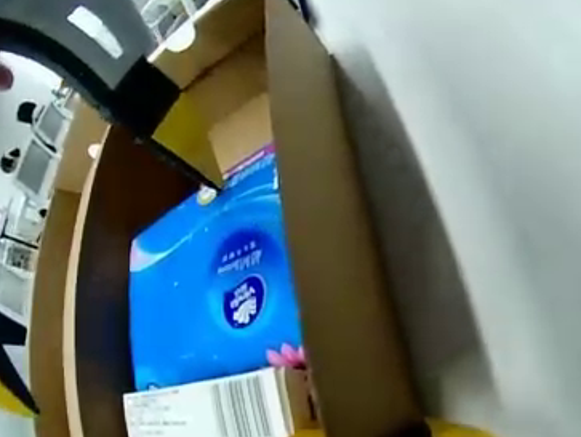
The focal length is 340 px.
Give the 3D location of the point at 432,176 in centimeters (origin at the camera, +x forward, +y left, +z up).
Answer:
(16.1, -7.1, 2.3)

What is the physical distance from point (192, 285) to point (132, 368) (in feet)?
0.264

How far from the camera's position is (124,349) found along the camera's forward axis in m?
0.175

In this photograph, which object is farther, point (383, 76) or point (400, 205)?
point (383, 76)

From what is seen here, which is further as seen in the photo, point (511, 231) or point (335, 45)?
point (335, 45)

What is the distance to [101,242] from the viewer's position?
19.7cm

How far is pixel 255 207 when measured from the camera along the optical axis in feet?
0.446

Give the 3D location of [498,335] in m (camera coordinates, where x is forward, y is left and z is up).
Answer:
(0.115, -0.086, -0.048)

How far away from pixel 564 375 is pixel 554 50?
189 mm

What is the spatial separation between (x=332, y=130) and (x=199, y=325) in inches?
4.32

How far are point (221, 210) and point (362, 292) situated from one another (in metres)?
0.072

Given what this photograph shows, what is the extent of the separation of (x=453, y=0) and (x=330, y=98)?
0.144 m

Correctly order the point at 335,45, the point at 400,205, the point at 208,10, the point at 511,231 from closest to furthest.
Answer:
the point at 511,231
the point at 400,205
the point at 208,10
the point at 335,45

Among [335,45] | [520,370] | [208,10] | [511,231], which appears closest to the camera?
[520,370]

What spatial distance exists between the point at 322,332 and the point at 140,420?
0.127m

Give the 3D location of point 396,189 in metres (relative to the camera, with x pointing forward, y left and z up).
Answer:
(0.171, -0.055, 0.016)

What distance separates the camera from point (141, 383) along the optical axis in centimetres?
15.9

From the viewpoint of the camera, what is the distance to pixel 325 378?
6.9 cm

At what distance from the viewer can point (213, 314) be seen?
0.430ft

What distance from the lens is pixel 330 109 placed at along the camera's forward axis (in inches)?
7.13

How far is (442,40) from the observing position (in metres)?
0.194

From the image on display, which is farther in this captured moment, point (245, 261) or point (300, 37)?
point (300, 37)

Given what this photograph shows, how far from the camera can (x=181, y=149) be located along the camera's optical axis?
0.405 ft
